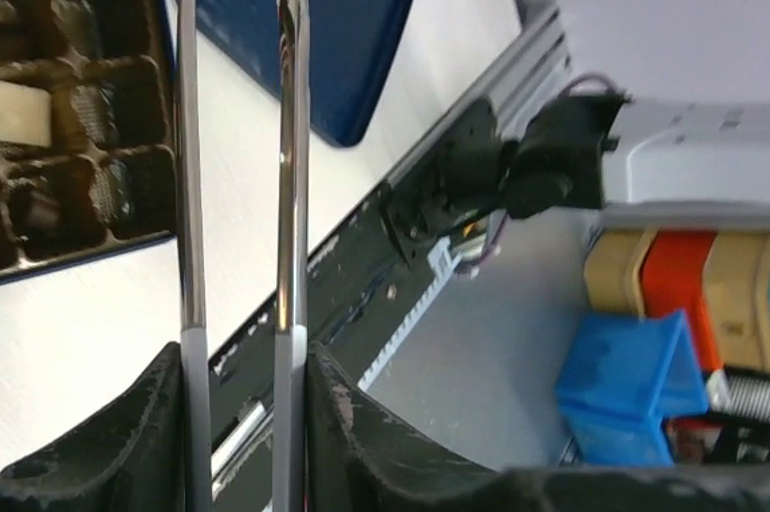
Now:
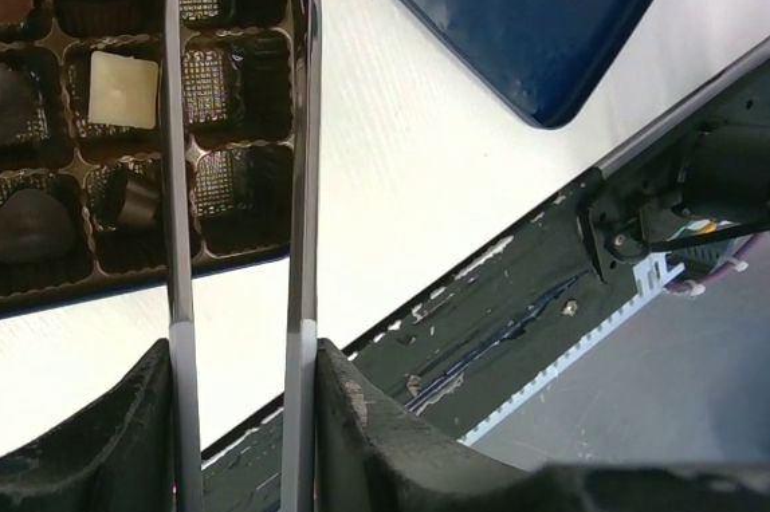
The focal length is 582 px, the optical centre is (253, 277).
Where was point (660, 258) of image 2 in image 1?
[444, 247]
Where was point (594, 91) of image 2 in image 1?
[372, 122]
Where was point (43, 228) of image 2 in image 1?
out of view
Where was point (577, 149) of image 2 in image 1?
[369, 167]
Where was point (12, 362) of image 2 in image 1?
out of view
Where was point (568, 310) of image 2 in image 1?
[390, 294]
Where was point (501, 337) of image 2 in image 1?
[346, 321]
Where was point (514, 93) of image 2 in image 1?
[318, 123]
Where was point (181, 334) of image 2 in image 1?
moved
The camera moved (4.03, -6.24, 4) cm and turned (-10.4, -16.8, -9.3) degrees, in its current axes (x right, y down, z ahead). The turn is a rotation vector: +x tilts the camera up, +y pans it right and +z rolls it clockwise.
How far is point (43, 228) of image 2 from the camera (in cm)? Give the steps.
In image 1: out of view, so can't triangulate
Depth ~ 23.3 cm
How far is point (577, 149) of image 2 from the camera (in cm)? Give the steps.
In image 1: (369, 167)
Lens distortion: small
Without the rotation = (369, 167) rotated by (10.4, 16.8, 9.3) degrees = (605, 71)
Parallax in y = 71 - 149 = -78 px
Pixels from centre = 71 - 277 = -206 px
Depth = (focal length * move down - pixels from centre * move ahead) / parallax = (582 * (-6.24) - (-206) * 4) / (-78) = (-3631.68 - (-824)) / (-78) = -2807.68 / (-78) = 36.0 cm
